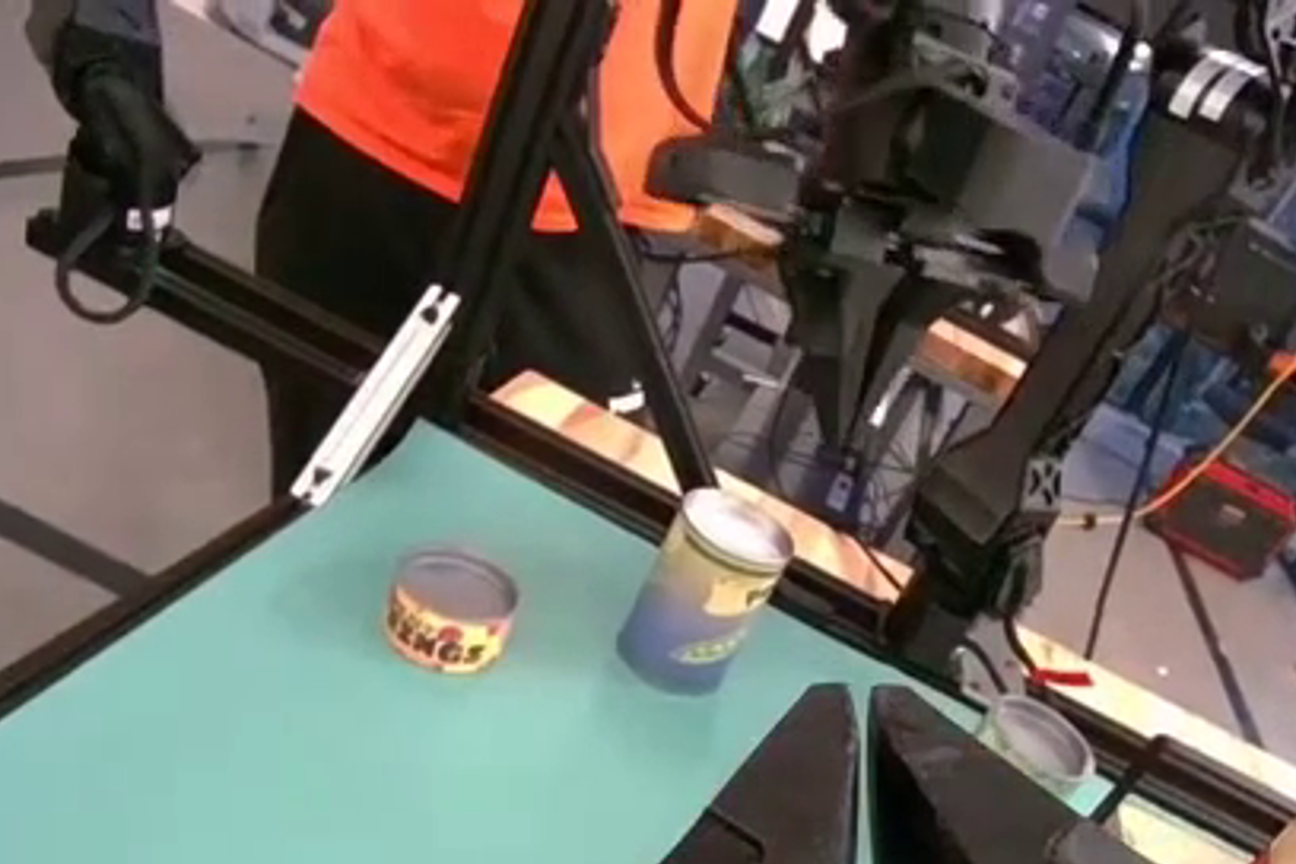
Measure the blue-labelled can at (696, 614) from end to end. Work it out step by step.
True size: about 11.4 cm
Endpoints: (662, 689), (748, 505)
Size in pixels = sqrt((748 - 662)^2 + (689 - 505)^2) = 203 px
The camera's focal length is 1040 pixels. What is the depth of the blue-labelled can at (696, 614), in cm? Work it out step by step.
Distance = focal length * true size / size in pixels = 1040 * 11.4 / 203 = 58.4 cm
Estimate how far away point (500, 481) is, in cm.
68.9
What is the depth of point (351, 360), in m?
0.72
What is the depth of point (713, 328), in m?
2.73
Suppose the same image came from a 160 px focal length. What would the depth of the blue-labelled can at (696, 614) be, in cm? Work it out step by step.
Distance = focal length * true size / size in pixels = 160 * 11.4 / 203 = 9.0 cm
